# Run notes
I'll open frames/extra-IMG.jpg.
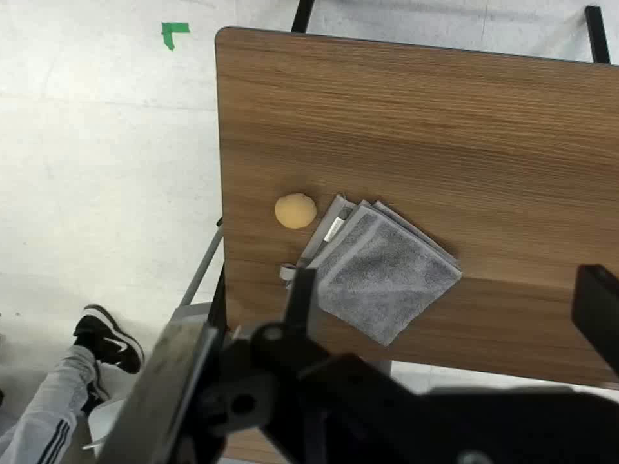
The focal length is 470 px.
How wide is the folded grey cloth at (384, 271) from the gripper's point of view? 16.5 cm.
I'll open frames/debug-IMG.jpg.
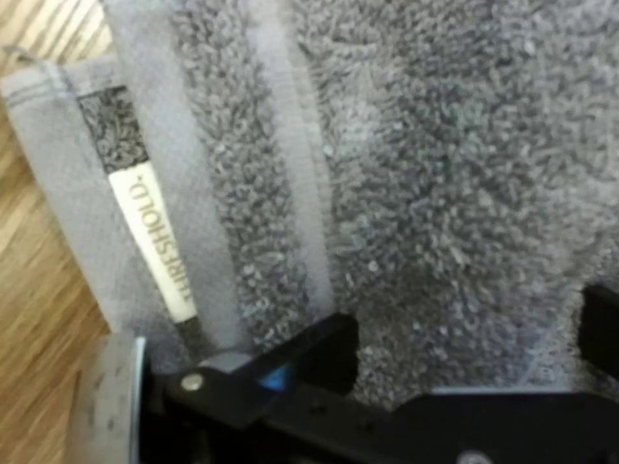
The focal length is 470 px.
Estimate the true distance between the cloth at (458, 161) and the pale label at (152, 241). 7.8 cm.
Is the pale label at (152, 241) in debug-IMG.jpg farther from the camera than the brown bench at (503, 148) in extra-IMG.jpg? No.
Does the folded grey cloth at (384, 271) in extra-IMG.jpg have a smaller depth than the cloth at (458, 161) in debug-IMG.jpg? No.
